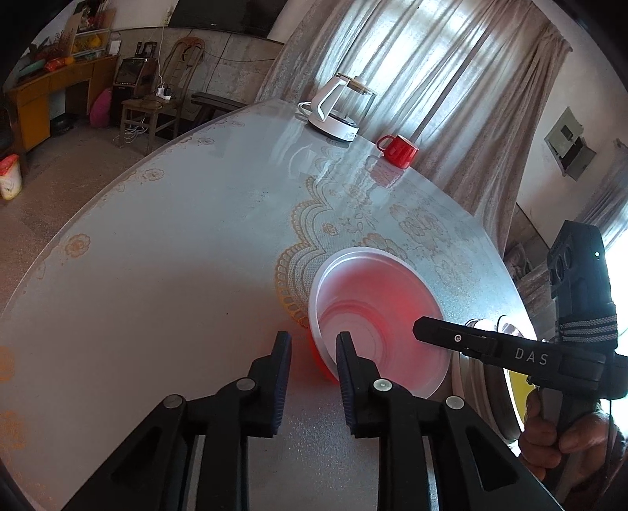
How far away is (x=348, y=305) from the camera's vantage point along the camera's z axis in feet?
0.63

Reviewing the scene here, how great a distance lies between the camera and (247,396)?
0.07 meters

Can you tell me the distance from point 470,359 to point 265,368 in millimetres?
213

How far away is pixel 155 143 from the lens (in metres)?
1.46

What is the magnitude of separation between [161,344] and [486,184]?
207.5cm

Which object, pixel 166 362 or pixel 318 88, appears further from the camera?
pixel 318 88

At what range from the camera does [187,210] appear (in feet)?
0.66

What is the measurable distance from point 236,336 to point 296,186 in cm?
22.5

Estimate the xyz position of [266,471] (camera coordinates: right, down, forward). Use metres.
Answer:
(-0.028, 0.119, 0.108)

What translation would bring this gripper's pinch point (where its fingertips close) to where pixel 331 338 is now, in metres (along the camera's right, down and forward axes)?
(0.015, 0.014, 0.049)

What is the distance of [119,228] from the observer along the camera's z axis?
0.16 metres

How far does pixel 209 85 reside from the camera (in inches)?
55.46

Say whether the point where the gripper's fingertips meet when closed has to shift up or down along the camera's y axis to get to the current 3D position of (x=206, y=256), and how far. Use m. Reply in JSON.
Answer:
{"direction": "up", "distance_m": 0.050}

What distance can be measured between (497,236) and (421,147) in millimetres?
1045

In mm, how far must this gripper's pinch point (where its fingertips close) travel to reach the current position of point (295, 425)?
64

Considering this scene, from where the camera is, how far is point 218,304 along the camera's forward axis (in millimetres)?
164

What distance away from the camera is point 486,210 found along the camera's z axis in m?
1.55

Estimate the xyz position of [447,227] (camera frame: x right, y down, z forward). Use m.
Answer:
(0.339, -0.119, 0.529)

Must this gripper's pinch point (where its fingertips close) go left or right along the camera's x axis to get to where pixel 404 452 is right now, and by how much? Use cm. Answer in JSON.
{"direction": "right", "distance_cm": 2.4}

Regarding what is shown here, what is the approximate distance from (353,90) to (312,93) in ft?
4.36

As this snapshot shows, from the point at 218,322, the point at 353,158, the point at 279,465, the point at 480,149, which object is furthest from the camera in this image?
the point at 480,149

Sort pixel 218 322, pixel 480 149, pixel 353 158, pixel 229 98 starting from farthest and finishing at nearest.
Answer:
pixel 229 98
pixel 480 149
pixel 353 158
pixel 218 322

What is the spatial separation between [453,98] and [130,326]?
2.07 m

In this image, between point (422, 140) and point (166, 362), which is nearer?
point (166, 362)

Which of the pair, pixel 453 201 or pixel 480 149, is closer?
pixel 453 201

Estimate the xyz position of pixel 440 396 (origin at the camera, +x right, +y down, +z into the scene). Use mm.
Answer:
(132, 125, 199)

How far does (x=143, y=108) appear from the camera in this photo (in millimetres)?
1108
